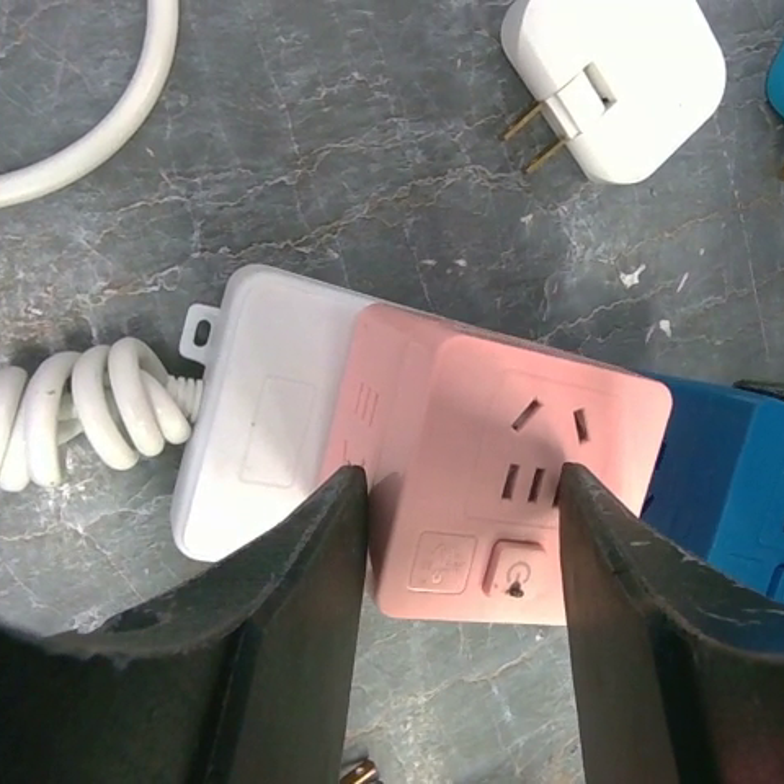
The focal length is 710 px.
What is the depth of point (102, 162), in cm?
17.5
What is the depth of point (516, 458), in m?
0.14
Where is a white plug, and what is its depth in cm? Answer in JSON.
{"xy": [619, 66], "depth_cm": 21.0}
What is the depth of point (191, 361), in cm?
20.1
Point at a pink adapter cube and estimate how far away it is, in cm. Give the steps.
Location: (471, 409)
Endpoints: (444, 620), (520, 339)
Span in the image = √((520 - 444)² + (620 - 339)²) = 291 px
Real span ≈ 5.9 cm
Depth = focal length · real span / span in the image = 710 · 5.9 / 291 = 14.4 cm
